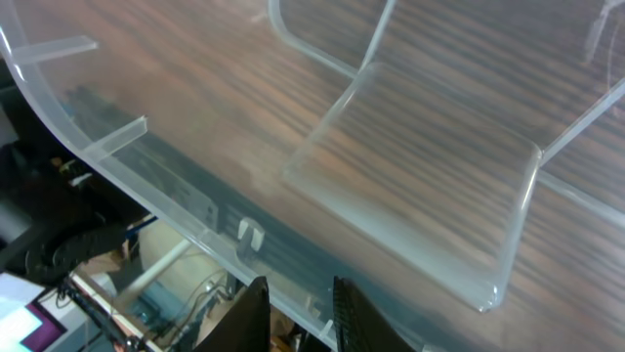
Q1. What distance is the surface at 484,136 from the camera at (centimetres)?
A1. roughly 17.3 centimetres

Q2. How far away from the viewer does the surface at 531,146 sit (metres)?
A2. roughly 0.163 metres

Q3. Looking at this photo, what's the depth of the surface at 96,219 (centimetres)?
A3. roughly 27.6 centimetres

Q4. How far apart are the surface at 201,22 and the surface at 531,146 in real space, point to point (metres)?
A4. roughly 0.230 metres

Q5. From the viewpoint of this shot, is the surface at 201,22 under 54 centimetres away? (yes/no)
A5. yes

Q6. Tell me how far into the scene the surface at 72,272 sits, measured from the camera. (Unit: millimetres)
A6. roughly 264 millimetres

